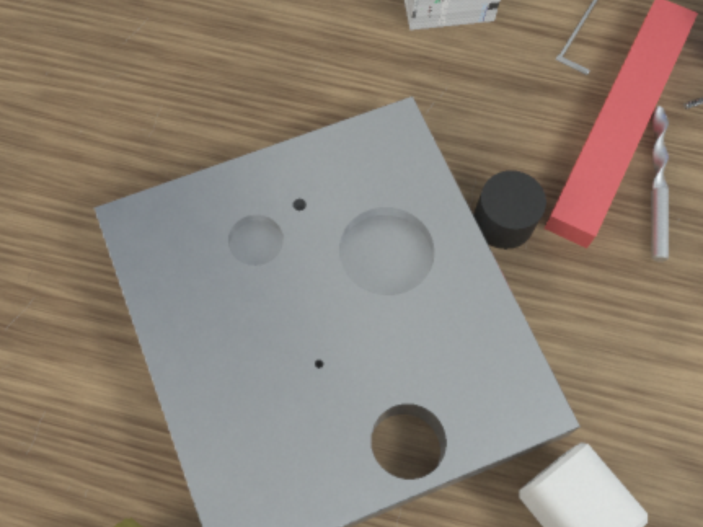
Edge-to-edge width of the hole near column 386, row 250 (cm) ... 5.1
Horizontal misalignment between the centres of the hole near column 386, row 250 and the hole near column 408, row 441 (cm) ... 10.1
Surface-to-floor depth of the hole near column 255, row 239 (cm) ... 0.8
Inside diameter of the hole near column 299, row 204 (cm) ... 0.7
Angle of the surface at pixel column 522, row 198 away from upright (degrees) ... 90
